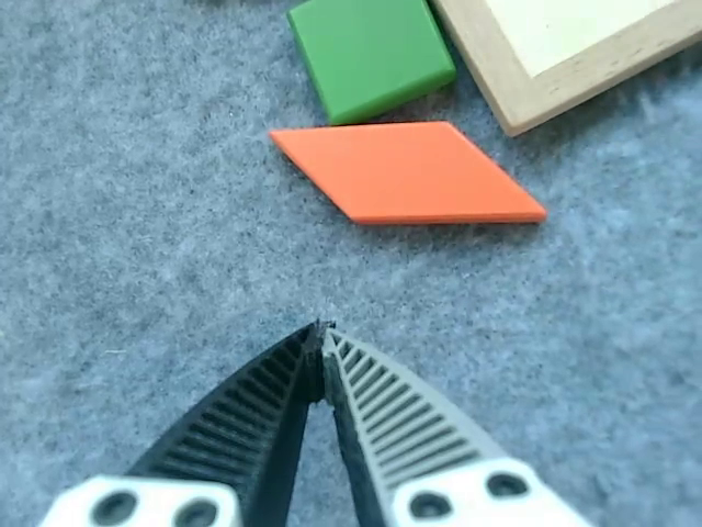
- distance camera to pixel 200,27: 5.9 inches.
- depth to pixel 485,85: 4.9 inches.
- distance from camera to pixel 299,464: 5.4 inches.
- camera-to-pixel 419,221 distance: 4.9 inches.
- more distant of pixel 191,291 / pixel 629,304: Pixel 191,291.
